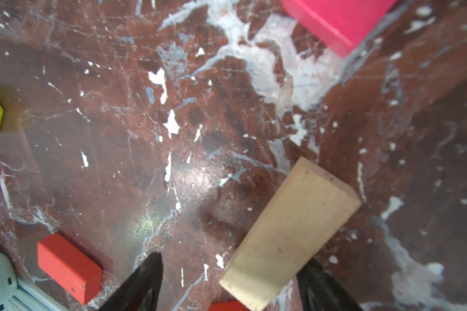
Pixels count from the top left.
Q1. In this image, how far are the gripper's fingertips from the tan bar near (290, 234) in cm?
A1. 4 centimetres

